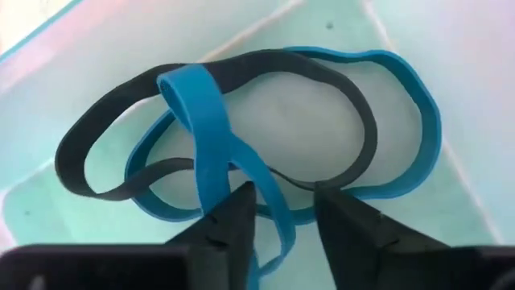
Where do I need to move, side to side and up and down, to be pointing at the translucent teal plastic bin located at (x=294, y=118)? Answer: Right 0.7 centimeters and up 2.3 centimeters
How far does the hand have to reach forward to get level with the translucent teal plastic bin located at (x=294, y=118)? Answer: 3.1 centimeters
